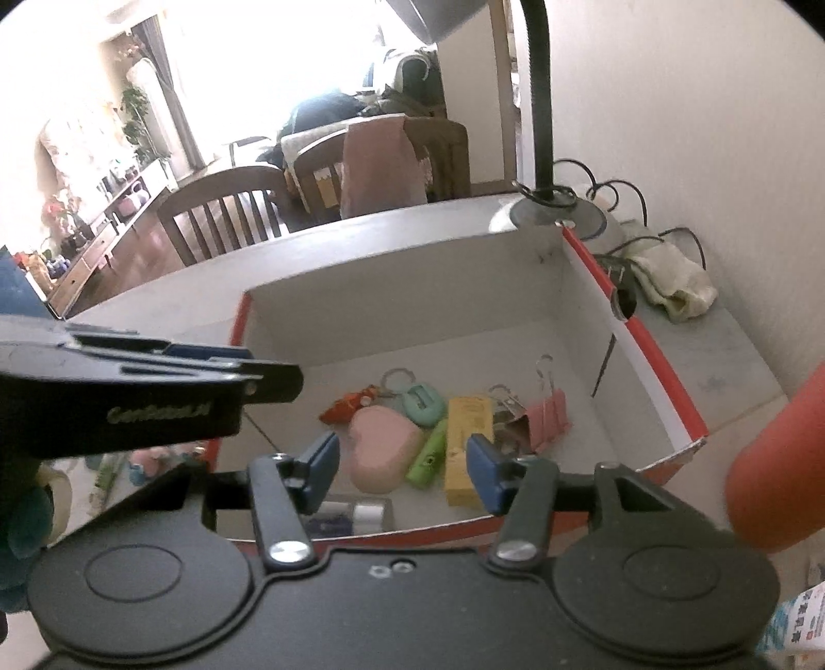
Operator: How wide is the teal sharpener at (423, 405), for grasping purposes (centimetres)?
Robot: 3.8
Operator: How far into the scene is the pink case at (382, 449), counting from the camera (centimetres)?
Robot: 27.1
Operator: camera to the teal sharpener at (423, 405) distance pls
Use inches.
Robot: 11.8
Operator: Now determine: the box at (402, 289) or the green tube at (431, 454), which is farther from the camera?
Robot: box
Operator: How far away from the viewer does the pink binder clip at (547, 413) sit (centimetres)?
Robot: 25.6
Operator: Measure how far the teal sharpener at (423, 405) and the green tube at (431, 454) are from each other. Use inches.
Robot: 1.7
